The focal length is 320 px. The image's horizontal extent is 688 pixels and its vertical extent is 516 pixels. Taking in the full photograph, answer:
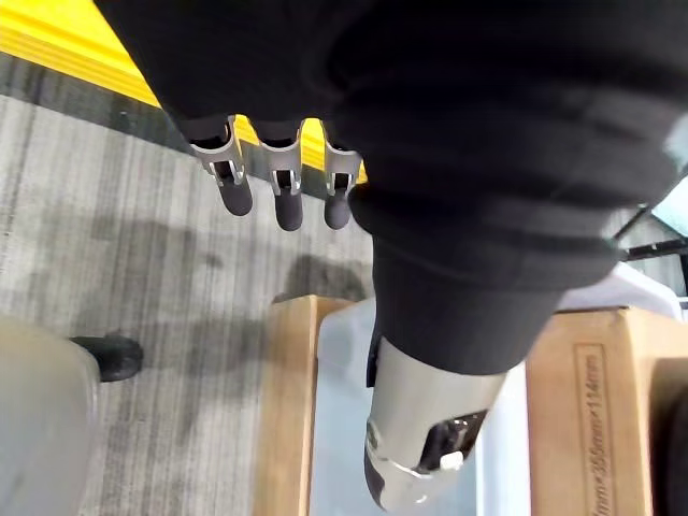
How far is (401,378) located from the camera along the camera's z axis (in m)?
0.067

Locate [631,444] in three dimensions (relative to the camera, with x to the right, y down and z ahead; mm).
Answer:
(159, 100, 181)

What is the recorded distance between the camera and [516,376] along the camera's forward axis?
215 mm

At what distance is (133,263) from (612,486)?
646 mm

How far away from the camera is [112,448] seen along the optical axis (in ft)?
1.603

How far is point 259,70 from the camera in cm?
6.6

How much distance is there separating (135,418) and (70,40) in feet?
1.705

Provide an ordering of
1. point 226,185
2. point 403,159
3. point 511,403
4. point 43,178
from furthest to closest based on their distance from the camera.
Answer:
point 43,178, point 511,403, point 226,185, point 403,159

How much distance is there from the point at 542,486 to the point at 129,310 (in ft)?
1.927

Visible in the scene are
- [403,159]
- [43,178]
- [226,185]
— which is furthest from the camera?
[43,178]

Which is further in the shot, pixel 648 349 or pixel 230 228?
pixel 230 228

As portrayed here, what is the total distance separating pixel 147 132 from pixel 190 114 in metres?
0.631

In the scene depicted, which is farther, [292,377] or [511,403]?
[292,377]

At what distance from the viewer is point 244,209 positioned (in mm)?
188

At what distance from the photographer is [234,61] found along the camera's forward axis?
2.56 inches

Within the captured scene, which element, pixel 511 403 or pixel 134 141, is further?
pixel 134 141

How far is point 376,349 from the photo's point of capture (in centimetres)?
7.4

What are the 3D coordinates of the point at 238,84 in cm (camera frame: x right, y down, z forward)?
(-2.6, -4.2, 7.3)

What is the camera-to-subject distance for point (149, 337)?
21.17 inches

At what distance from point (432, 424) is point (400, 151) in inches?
2.16

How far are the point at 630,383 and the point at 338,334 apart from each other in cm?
34.9

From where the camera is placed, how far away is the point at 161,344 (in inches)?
21.44

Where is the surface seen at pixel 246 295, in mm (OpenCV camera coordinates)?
(-207, 53, 634)
